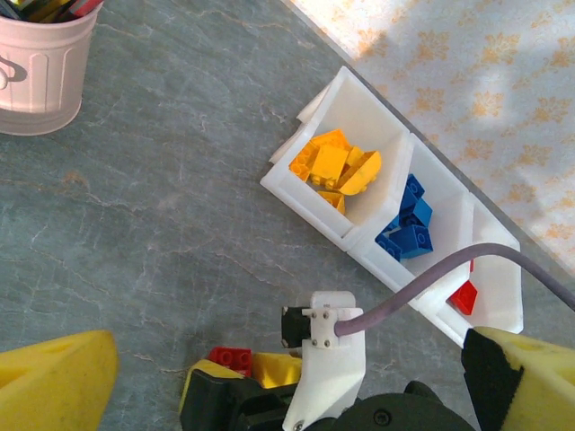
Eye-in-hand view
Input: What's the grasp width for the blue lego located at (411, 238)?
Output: 4.2 centimetres.
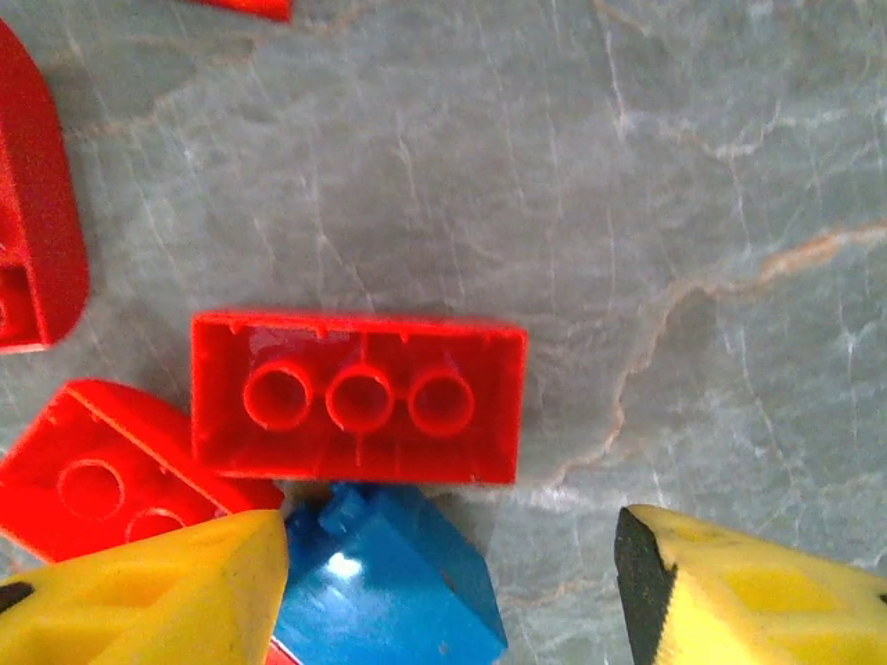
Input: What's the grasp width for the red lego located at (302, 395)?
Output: 3.1 centimetres.
